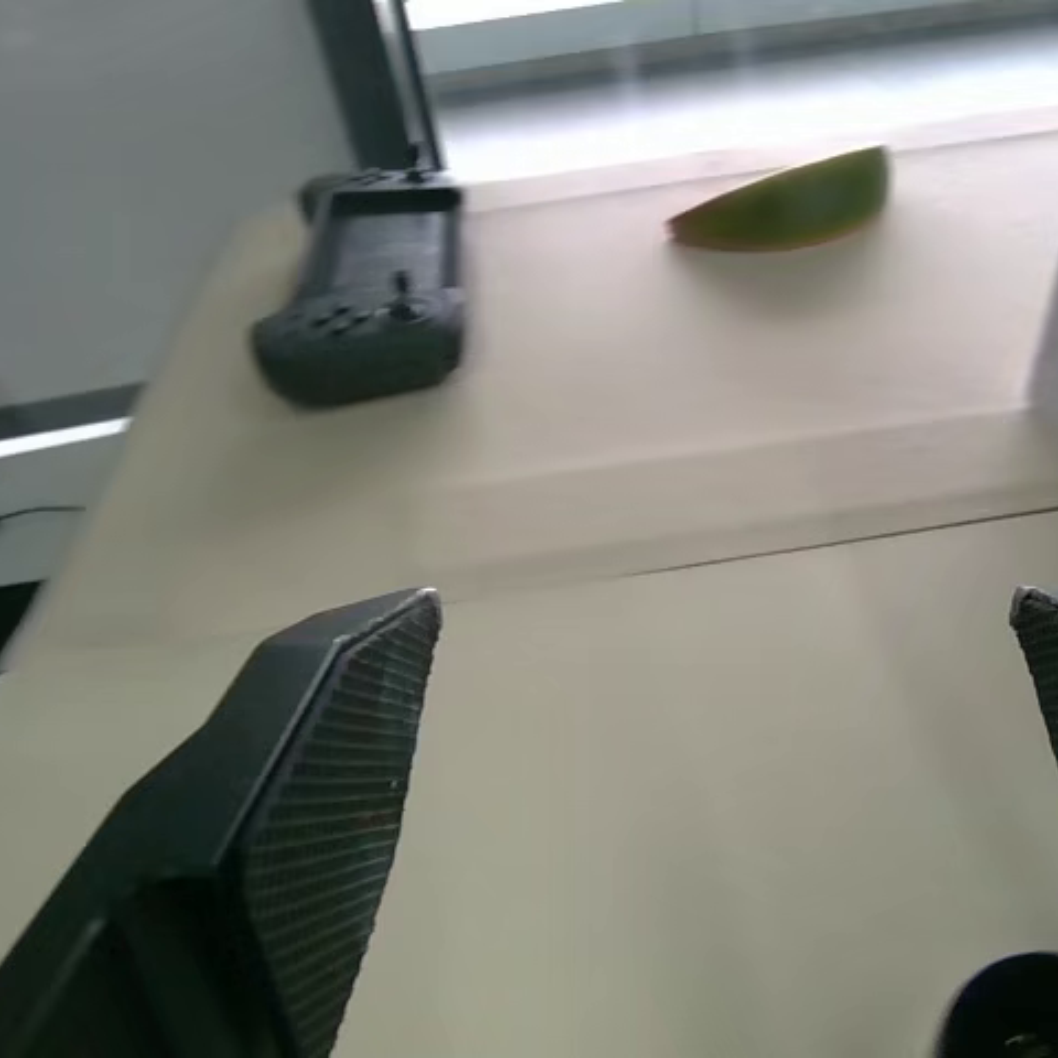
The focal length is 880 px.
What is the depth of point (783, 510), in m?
0.33
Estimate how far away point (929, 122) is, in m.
0.57
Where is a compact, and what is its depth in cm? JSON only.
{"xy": [1045, 1010], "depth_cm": 16.9}
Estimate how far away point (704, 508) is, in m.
0.33
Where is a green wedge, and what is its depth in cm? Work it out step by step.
Pixel: (783, 197)
Edges: (679, 244), (888, 181)
Apparent span = sqrt((888 - 679)^2 + (244 - 181)^2) = 218 px
Real span: about 12.2 cm
Distance from the camera = focal length * real span / apparent span = 880 * 12.2 / 218 = 49.2 cm
